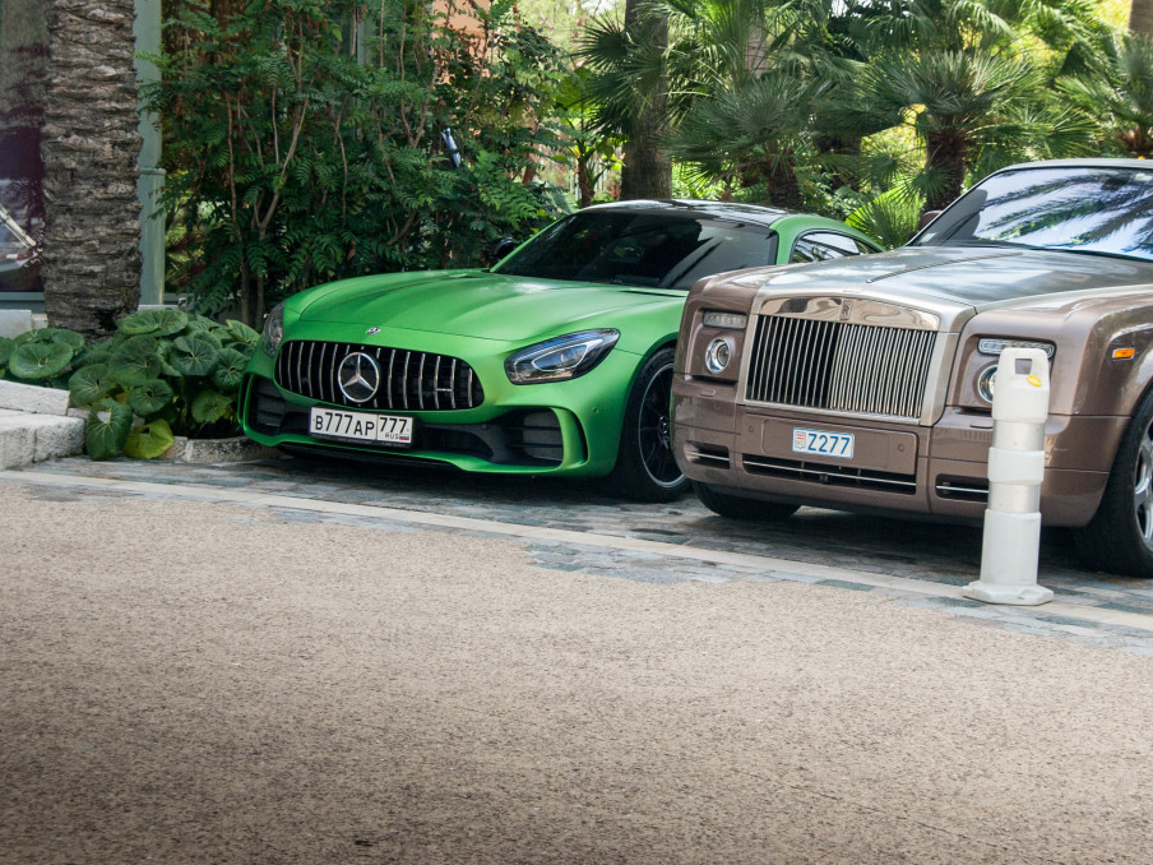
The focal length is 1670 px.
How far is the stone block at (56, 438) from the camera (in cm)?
826.6
